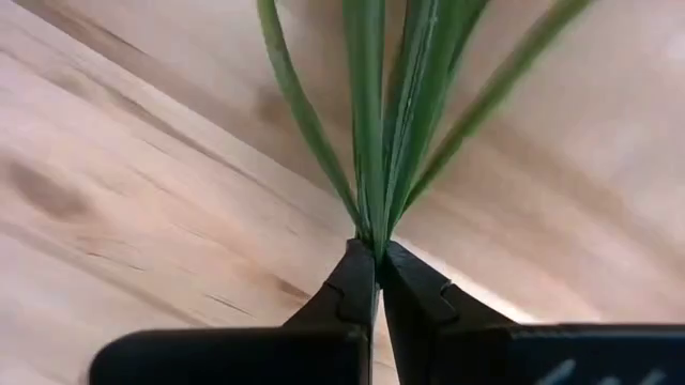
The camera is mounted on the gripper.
point (550, 114) depth from viewpoint	10.2 centimeters
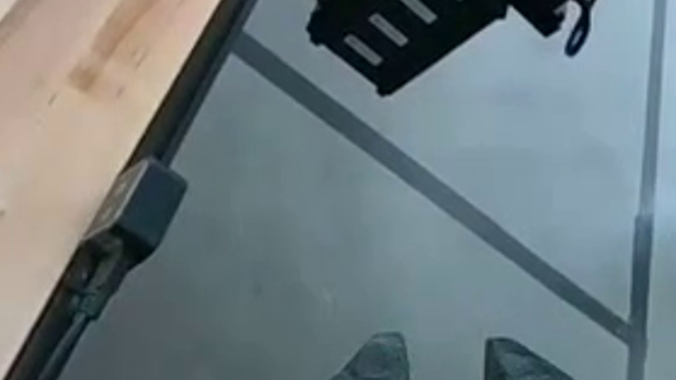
point (560, 127) depth from viewpoint	232.6 centimeters
